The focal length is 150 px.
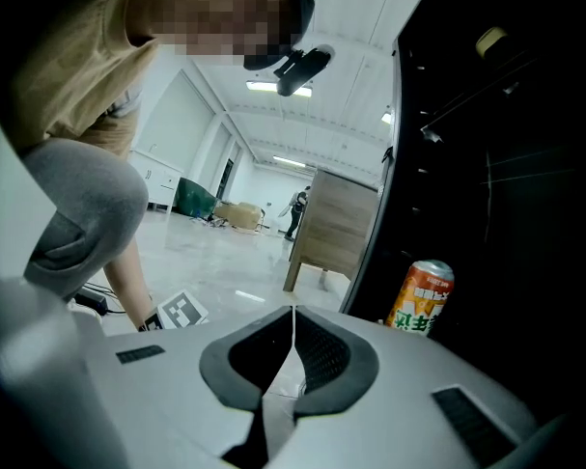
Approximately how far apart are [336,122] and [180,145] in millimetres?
3653

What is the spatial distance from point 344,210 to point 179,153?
12.054 ft

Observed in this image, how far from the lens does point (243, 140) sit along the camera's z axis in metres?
4.472

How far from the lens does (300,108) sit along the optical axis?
280.8cm

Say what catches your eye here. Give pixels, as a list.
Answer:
- orange drink can (422, 296)

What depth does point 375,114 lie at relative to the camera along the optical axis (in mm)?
2205

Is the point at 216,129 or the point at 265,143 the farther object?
the point at 265,143

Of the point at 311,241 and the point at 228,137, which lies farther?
the point at 228,137

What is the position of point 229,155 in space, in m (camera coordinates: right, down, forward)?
(-1.963, -2.405, 3.946)

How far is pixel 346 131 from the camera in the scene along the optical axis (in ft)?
10.147

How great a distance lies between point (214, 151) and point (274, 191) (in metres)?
2.194

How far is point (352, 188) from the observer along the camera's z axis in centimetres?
77.5

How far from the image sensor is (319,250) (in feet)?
2.707

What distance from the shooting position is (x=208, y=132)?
290.8cm

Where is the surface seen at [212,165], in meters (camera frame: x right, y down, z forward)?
(-2.339, -2.001, 3.706)

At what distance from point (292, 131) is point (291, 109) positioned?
101.0 centimetres

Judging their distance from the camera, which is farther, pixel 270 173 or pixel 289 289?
pixel 270 173

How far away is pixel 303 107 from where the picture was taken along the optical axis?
9.017 ft
